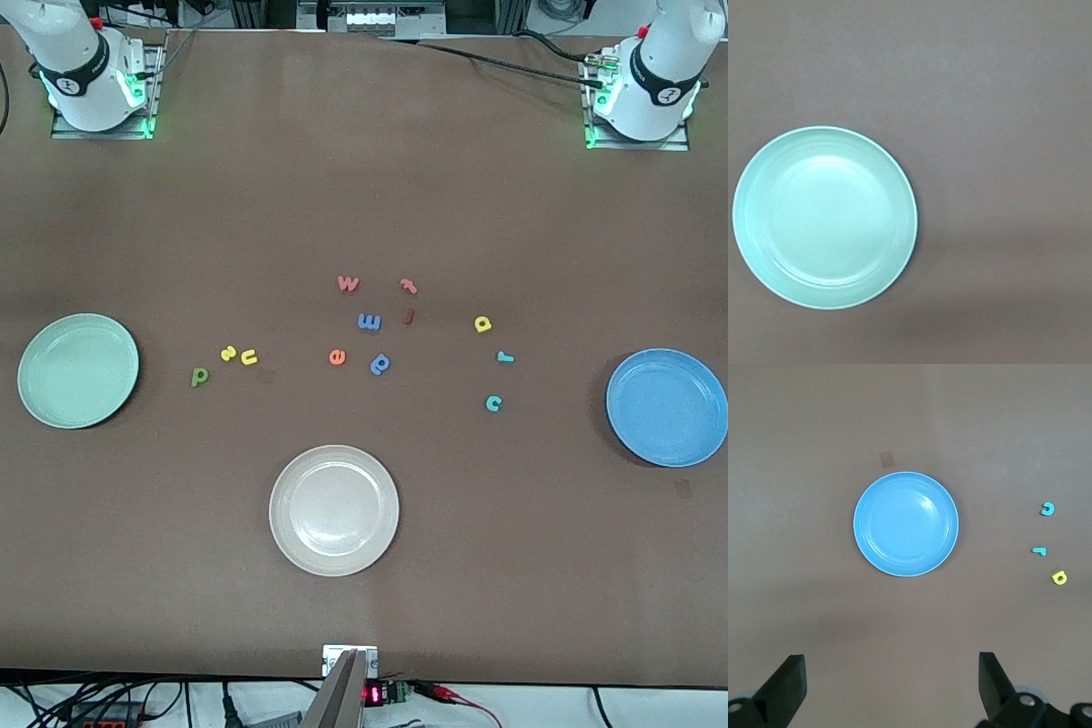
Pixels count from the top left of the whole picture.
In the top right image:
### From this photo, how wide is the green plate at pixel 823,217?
7.8 inches

